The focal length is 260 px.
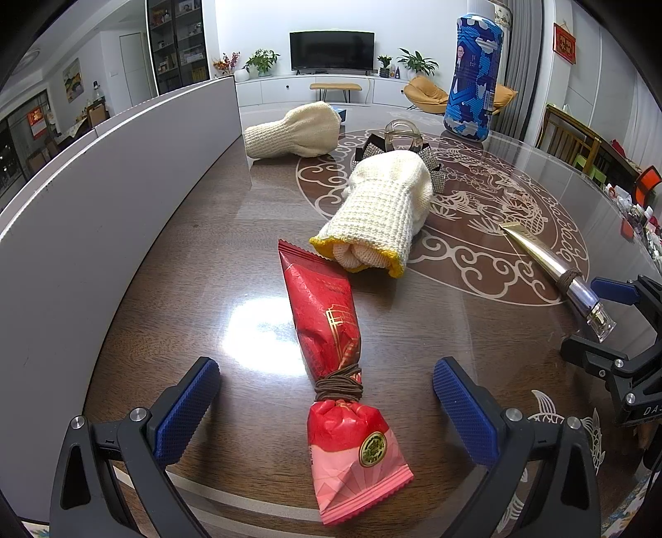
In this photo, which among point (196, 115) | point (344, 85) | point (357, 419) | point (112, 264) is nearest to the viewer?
point (357, 419)

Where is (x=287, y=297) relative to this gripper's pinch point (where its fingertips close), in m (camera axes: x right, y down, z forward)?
(-0.021, -0.026, 0.019)

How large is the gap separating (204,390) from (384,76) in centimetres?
287.0

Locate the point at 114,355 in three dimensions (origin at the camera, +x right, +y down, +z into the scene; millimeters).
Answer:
(-139, 49, 120)

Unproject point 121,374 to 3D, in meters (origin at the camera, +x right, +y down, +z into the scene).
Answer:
(-0.126, 0.058, 0.113)

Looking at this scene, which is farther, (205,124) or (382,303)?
(205,124)

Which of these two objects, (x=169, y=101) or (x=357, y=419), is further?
(x=169, y=101)

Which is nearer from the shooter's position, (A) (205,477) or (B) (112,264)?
(A) (205,477)

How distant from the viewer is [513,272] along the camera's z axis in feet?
0.517

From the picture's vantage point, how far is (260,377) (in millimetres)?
119

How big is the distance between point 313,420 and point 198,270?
0.426 ft

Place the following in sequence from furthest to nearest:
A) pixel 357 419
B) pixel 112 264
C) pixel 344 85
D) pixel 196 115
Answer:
pixel 344 85 > pixel 196 115 > pixel 112 264 > pixel 357 419

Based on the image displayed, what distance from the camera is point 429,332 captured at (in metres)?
0.133

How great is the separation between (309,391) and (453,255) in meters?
0.137

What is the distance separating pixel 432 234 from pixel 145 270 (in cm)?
22.9

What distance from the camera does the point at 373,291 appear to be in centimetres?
15.3

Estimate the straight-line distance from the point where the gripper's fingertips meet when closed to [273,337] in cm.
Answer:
2.7

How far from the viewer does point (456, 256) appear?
169 mm

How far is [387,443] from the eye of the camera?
82 mm

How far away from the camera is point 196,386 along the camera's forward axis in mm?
87

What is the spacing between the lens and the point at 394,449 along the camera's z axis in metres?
0.082

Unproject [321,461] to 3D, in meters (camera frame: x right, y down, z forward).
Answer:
(-0.001, 0.066, 0.076)

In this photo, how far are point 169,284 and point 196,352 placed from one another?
0.061 m

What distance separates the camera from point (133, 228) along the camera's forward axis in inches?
5.90

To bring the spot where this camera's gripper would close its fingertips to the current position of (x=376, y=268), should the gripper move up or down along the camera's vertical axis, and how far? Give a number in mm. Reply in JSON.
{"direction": "up", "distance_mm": 43}

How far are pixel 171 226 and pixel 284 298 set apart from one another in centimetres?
13.8

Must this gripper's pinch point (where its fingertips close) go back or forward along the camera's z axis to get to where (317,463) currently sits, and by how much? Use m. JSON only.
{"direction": "back", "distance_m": 0.054}
